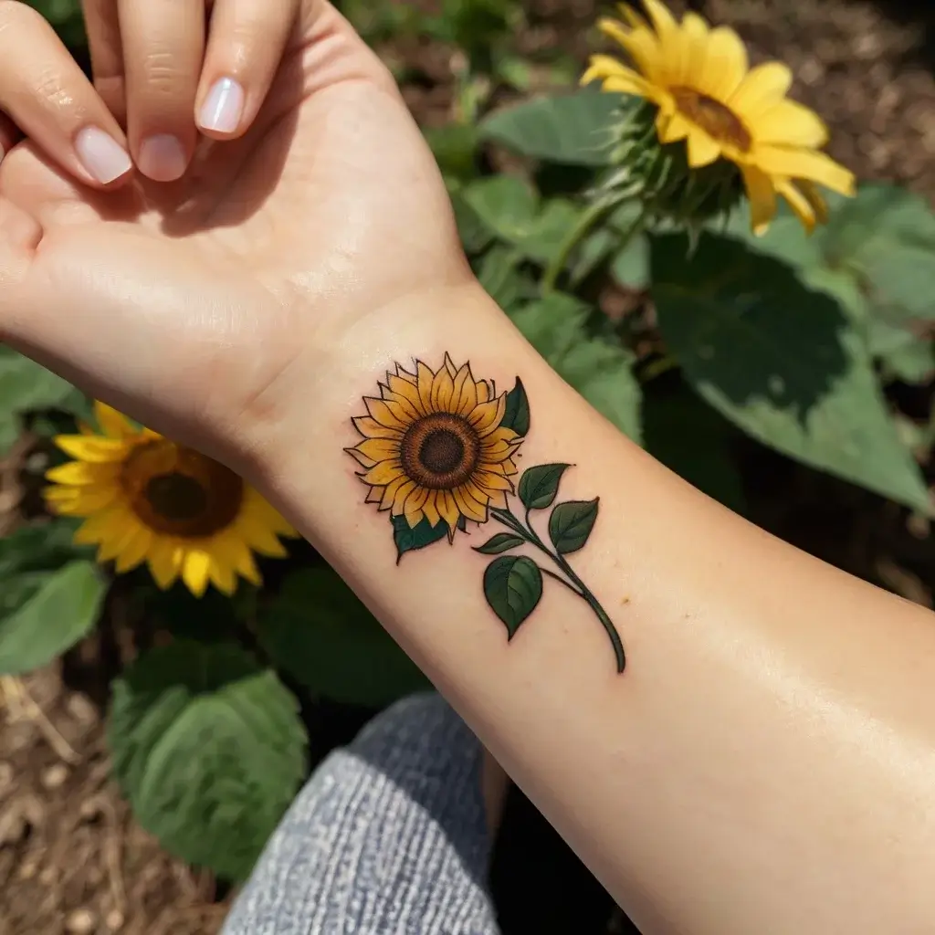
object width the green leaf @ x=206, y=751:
0.101 metres.
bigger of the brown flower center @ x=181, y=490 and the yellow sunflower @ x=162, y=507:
The yellow sunflower.
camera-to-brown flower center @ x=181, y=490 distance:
0.525 metres.
